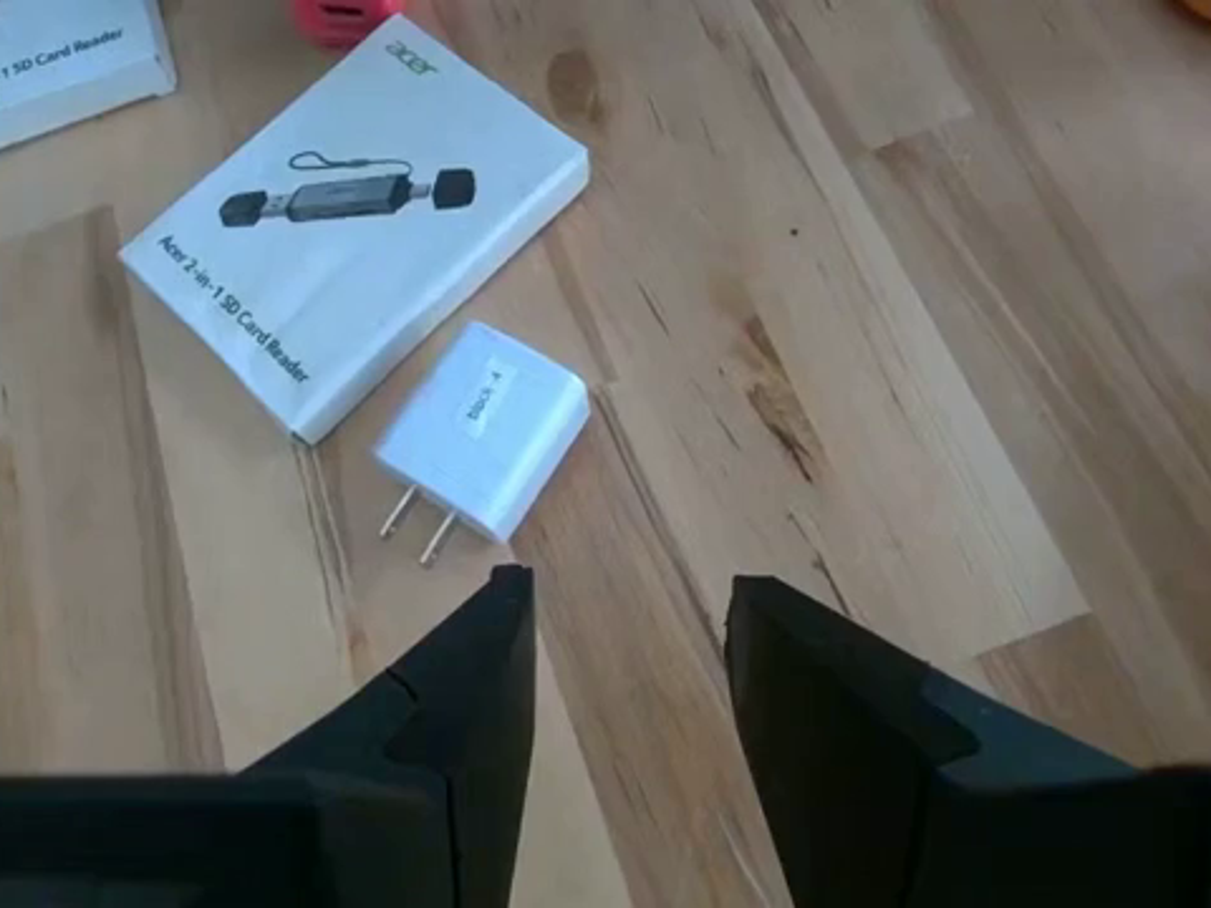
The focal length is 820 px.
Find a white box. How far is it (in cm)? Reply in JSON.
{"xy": [326, 248], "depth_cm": 23.6}
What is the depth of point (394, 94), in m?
0.25
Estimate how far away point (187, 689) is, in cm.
21.6
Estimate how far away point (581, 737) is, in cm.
20.4
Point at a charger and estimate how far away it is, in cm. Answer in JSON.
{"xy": [488, 424], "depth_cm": 20.3}
